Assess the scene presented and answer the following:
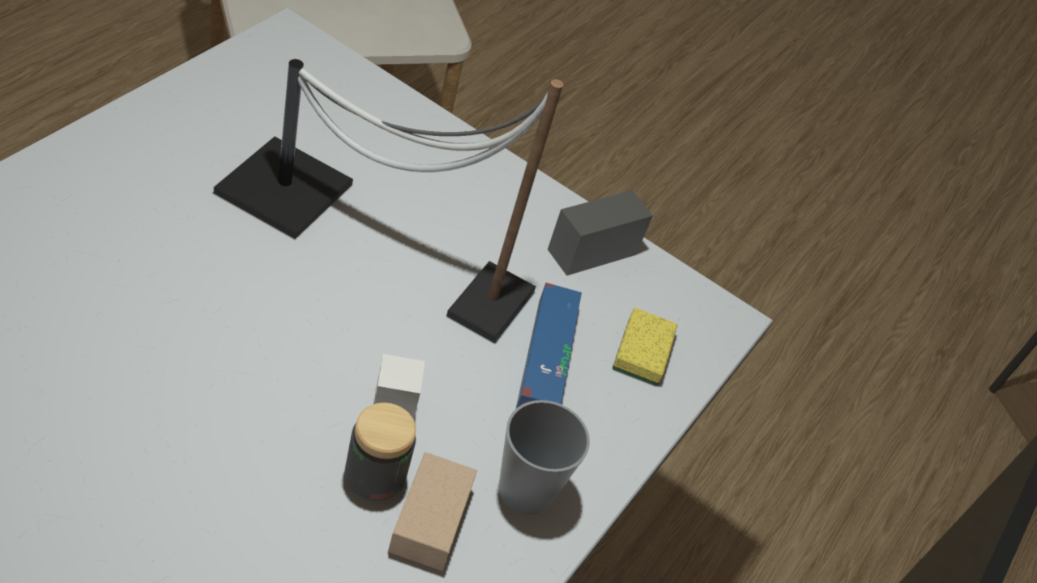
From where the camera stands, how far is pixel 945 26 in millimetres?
3536

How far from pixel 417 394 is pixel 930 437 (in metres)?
1.49

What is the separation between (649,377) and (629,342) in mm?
50

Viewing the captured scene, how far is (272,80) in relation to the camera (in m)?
1.67

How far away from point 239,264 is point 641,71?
1830 mm

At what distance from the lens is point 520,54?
2.99 metres

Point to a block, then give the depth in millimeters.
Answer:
[599, 232], 1495 millimeters

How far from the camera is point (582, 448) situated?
1.24m

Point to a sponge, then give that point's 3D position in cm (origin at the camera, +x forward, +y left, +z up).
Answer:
(645,346), at (144.5, -15.5, -6.8)

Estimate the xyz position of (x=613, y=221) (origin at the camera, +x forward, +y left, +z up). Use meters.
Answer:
(1.510, -0.122, 0.090)

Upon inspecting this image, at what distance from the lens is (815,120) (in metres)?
3.07

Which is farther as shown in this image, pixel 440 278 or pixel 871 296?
pixel 871 296

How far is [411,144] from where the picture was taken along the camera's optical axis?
1.64m

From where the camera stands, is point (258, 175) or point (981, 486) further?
point (981, 486)

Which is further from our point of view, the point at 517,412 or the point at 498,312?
the point at 498,312

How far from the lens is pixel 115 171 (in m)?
1.49

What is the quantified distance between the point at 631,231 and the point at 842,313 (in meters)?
1.22

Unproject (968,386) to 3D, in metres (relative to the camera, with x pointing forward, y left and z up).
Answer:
(2.539, -0.968, -0.205)

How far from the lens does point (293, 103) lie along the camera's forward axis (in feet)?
4.63
